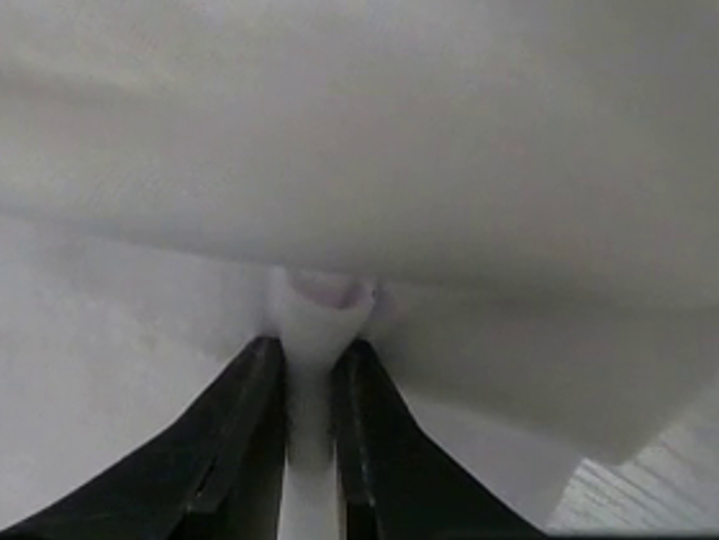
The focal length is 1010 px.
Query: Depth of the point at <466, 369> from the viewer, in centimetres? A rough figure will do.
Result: 15 centimetres
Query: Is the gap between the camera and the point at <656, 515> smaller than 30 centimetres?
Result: yep
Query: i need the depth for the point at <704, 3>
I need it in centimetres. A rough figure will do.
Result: 12 centimetres
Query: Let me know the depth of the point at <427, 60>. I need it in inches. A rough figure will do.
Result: 5 inches
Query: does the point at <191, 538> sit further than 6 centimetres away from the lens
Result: yep
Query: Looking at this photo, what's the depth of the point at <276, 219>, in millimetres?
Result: 130 millimetres
